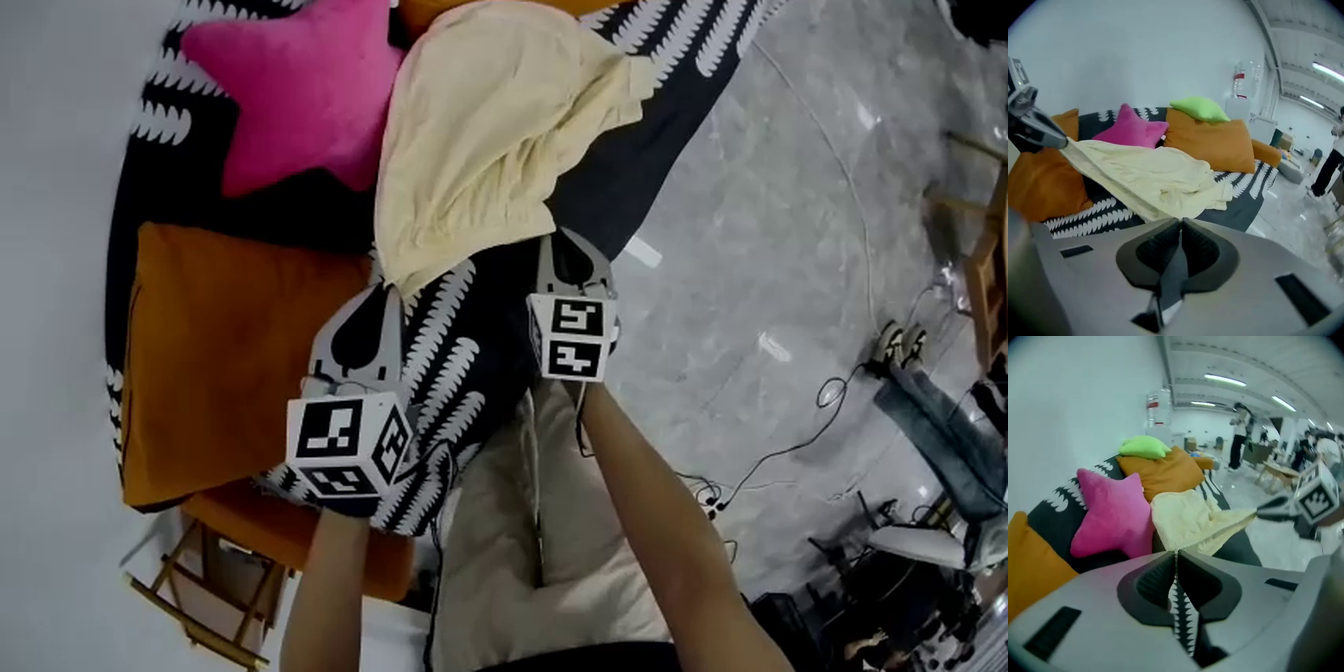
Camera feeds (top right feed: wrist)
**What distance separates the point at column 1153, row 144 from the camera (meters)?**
The camera is 0.433 meters from the point at column 1153, row 144.

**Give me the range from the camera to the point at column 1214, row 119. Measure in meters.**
0.527 meters or so.

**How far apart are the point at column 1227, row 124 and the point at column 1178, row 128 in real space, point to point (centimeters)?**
Somewhere around 28.9 centimeters.

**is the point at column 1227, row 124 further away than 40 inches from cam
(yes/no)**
No.

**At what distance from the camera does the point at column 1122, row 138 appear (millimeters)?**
352 millimeters.

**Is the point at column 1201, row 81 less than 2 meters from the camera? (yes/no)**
Yes.

